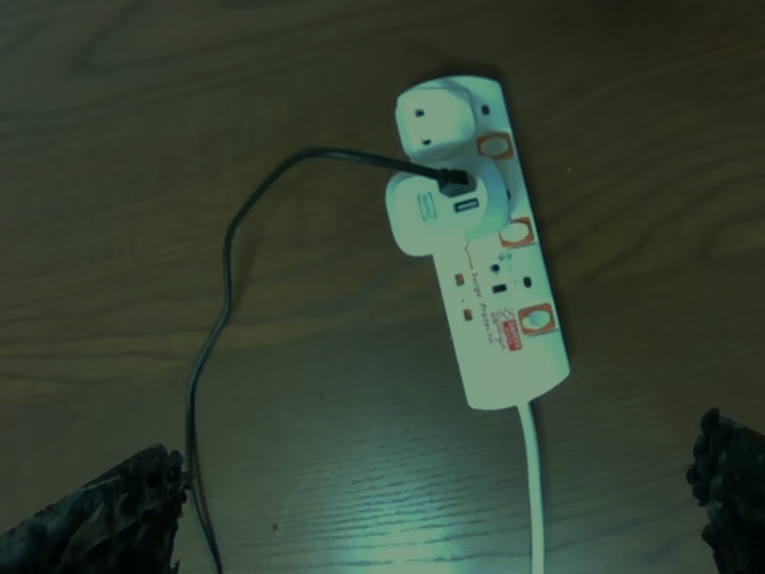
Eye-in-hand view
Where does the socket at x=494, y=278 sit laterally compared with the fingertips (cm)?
4.5 cm to the right

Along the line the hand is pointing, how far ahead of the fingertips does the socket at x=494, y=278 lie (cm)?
approx. 21.7 cm

